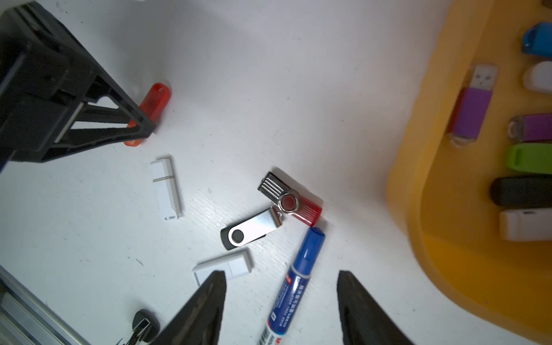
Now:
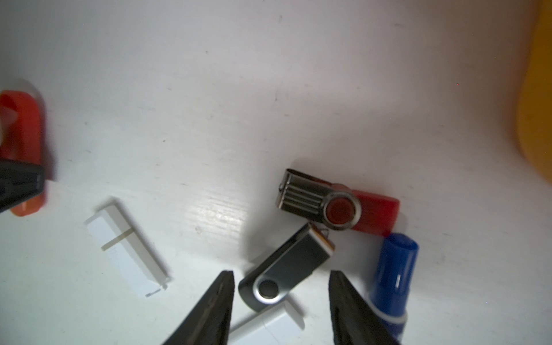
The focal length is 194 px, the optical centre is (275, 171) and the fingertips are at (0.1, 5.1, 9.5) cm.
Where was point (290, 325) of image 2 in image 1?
[243, 267]
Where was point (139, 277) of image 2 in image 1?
[167, 205]
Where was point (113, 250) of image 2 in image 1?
[159, 183]
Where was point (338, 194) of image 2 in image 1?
[290, 193]
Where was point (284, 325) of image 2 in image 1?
[239, 265]
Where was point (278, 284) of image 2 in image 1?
[244, 235]
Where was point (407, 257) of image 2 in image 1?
[317, 240]
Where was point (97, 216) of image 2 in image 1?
[158, 161]
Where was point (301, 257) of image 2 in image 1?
[261, 223]
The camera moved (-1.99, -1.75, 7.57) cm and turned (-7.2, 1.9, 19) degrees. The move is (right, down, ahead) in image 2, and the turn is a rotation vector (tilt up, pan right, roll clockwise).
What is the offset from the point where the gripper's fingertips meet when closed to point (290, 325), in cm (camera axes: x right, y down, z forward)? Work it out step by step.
Match in image 1: (243, 267)
Lens distortion: small
With the camera's turn undone = (243, 267) rotated by (7.2, -1.9, -19) degrees = (266, 245)
Disparity in y = 245 - 325 = -80 px
Pixels from centre = 245 - 171 = 74 px
Depth = (focal length × move down - pixels from centre × move ahead) / disparity = (194 × (-1.75) - 74 × 7.57) / (-80) = (-339.5 - 560.18) / (-80) = -899.68 / (-80) = 11.2 cm
Right of the camera ≈ 0.9 cm
Down from the camera ≈ 8.3 cm
From the fingertips = (right, down, depth) - fingertips = (0.9, 8.3, 11.2) - (0.1, 5.1, 9.5) = (0.8, 3.2, 1.7) cm
Between the fingers? no
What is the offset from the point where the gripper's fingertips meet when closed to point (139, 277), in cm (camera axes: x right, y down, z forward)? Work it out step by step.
Match in image 1: (167, 205)
Lens distortion: small
With the camera's turn undone = (167, 205) rotated by (7.2, -1.9, -19) degrees = (174, 215)
Disparity in y = 215 - 277 = -62 px
Pixels from centre = 215 - 171 = 44 px
Depth = (focal length × move down - pixels from centre × move ahead) / disparity = (194 × (-1.75) - 44 × 7.57) / (-62) = (-339.5 - 333.08) / (-62) = -672.58 / (-62) = 10.8 cm
Right of the camera ≈ -7.6 cm
Down from the camera ≈ 5.5 cm
From the fingertips = (right, down, depth) - fingertips = (-7.6, 5.5, 10.8) - (0.1, 5.1, 9.5) = (-7.7, 0.4, 1.3) cm
Between the fingers? no
